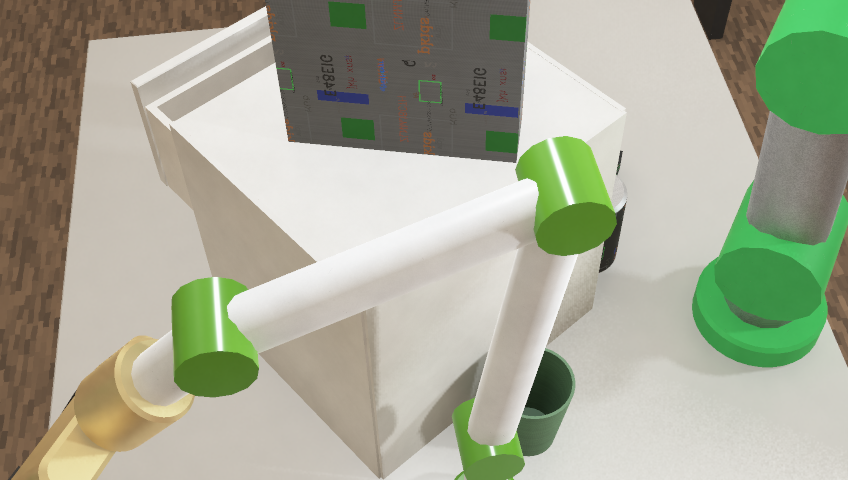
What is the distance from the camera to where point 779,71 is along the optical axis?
892 millimetres

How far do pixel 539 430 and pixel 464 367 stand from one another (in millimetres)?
94

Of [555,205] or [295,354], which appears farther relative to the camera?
[295,354]

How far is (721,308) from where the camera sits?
117.9 centimetres

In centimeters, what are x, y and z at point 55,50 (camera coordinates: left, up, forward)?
(85.5, 43.9, 254.4)

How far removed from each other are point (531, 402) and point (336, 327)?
0.941 ft

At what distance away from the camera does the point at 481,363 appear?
109.7 centimetres

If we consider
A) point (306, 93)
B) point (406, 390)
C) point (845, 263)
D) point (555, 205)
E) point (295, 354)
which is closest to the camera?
point (555, 205)

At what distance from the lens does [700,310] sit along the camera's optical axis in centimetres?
118.3

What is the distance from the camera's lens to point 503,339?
82.2cm

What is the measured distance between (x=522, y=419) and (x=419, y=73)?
1.156 ft

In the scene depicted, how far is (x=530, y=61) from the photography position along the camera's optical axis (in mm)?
1030

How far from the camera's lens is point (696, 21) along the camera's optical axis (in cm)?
152.5

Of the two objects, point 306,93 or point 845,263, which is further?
point 845,263

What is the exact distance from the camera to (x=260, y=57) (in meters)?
1.110

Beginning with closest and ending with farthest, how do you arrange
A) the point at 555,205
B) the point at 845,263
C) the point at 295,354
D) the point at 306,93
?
the point at 555,205 < the point at 306,93 < the point at 295,354 < the point at 845,263

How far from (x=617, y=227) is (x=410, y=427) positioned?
32.7 cm

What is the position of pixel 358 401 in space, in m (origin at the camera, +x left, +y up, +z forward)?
(0.060, -0.149, 1.009)

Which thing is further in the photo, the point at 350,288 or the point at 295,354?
the point at 295,354

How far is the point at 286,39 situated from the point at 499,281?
0.300 meters

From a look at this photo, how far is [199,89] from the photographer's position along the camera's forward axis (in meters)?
1.077

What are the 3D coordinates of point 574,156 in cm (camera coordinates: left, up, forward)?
(-9.7, 5.4, 70.5)

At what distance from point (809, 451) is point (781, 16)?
1.507ft
